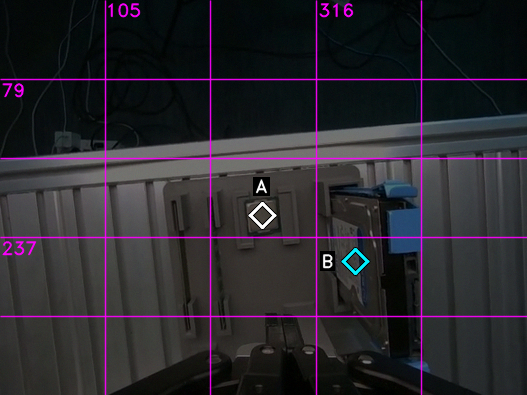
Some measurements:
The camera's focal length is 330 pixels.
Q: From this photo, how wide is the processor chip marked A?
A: 0.031 meters
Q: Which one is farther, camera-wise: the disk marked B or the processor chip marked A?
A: the processor chip
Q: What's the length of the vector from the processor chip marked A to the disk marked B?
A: 0.117 meters
